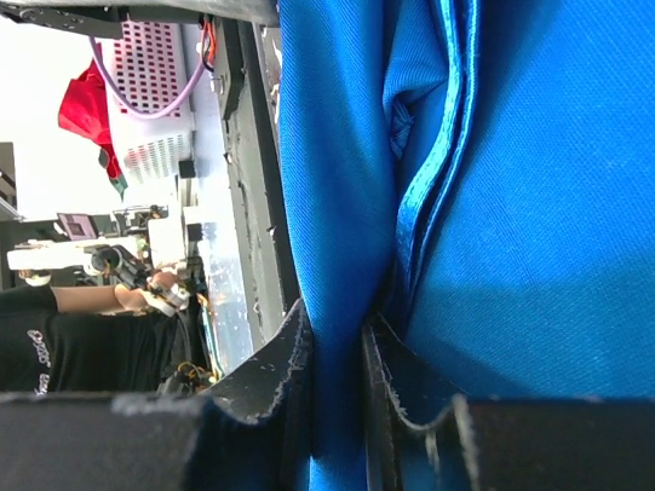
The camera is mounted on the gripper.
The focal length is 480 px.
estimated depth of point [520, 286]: 3.3 in
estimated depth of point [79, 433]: 1.3 in
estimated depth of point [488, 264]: 3.6 in
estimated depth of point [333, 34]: 4.2 in
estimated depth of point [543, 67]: 2.9 in
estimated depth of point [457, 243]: 4.0 in
